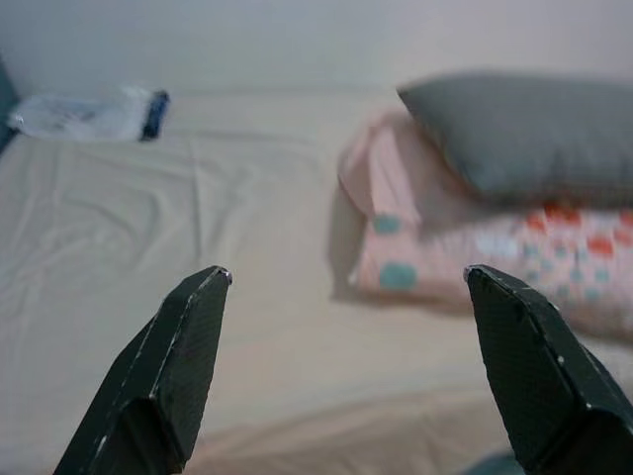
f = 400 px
**Question:** what is distance of the point at x=532, y=376 to the camera
No need to be exact. Don't use digits.
**Answer:** three inches

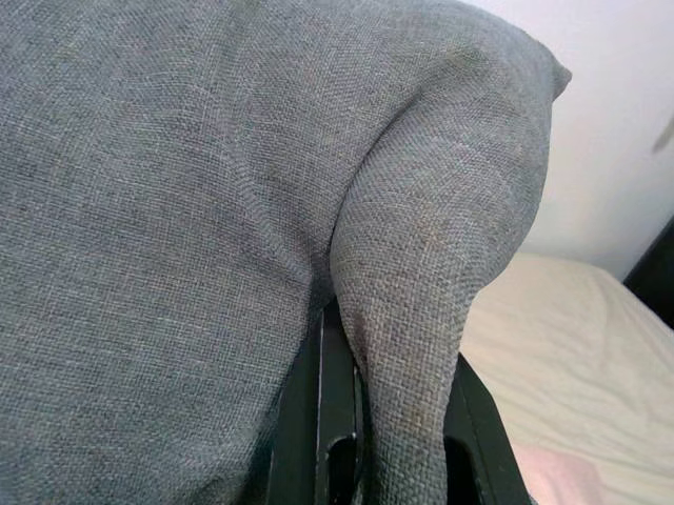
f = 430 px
**Question:** what is distance of the point at x=179, y=472 to the camera
No need to be exact. Don't use digits.
**Answer:** three inches

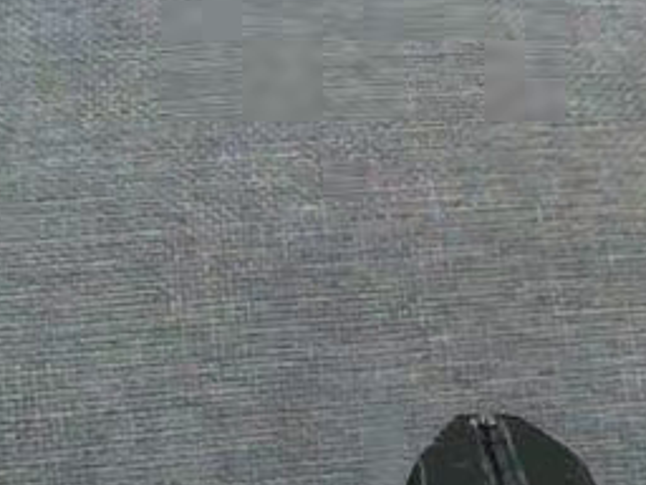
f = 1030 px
**Question:** what is distance of the point at x=36, y=332 to the camera
No need to be exact. Don't use digits.
**Answer:** five inches

